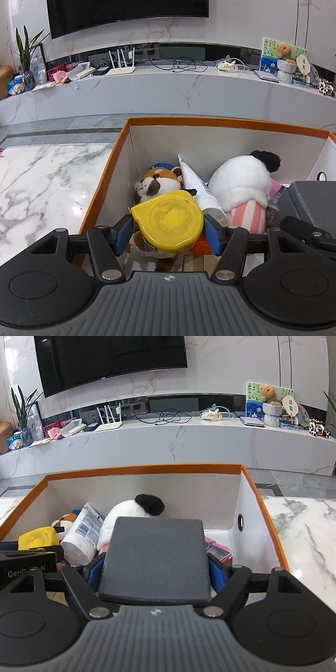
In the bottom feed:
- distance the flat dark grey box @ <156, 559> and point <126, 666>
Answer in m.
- 0.081 metres
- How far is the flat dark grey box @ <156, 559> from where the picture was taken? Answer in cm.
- 11.3 centimetres
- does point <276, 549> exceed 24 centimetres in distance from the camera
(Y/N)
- N
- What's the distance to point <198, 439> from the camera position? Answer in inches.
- 47.8 inches
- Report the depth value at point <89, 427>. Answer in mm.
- 1336 millimetres
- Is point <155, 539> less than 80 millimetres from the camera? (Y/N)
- N
